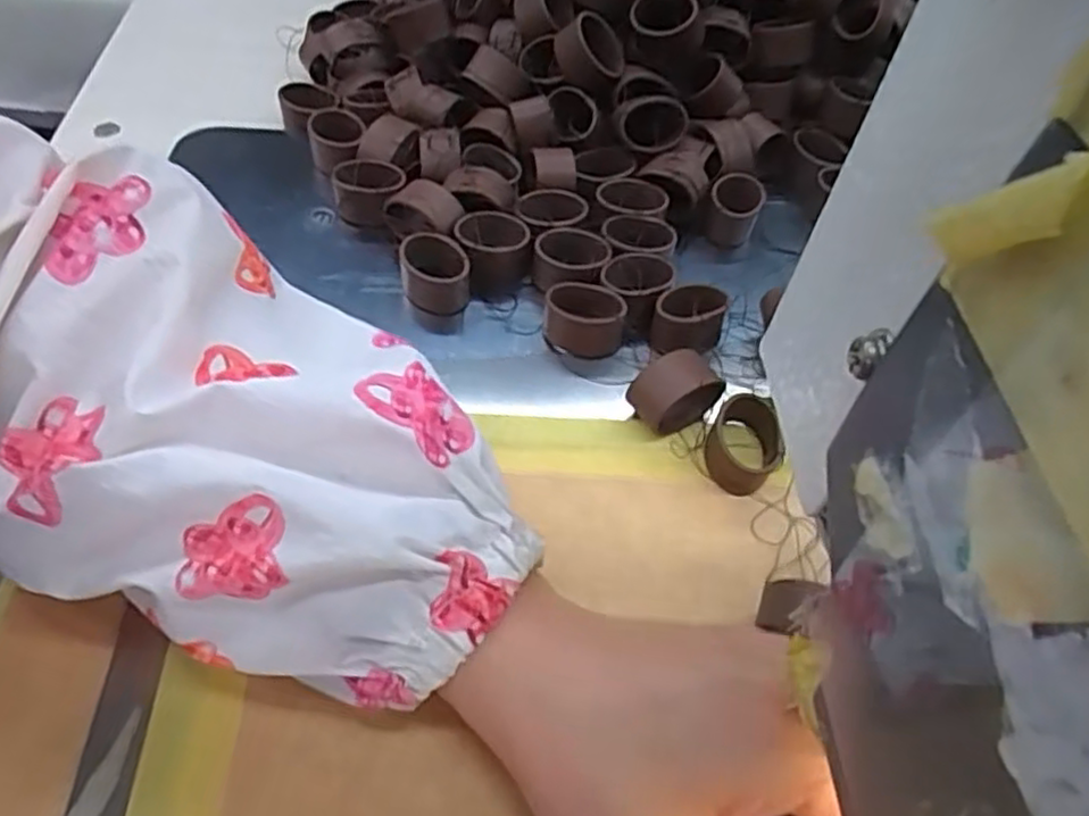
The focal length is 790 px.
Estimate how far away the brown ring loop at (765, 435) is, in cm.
28.2
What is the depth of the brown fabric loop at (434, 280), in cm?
32.4
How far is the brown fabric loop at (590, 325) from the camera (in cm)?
31.4
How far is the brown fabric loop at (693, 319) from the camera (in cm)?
31.9
